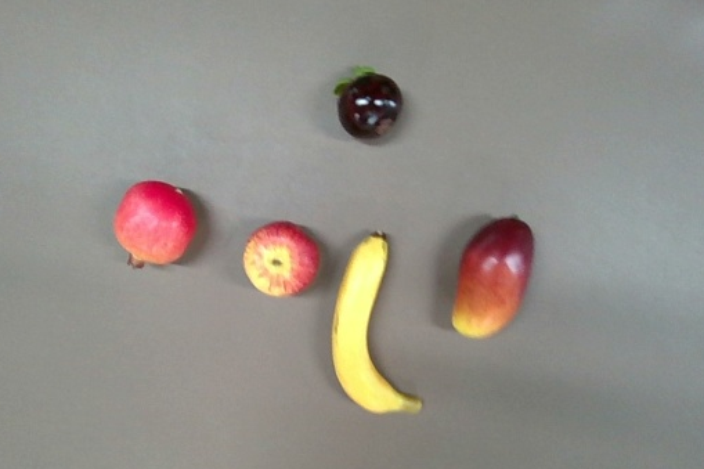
> How wide is the small red apple at pixel (x=280, y=258) from the gripper's point of view? I need it in m. Roughly is fine. Just the number.
0.07
> I'd like the distance from the camera to the banana at pixel (x=363, y=382). I need it in m. Roughly is fine. Just the number.
0.55
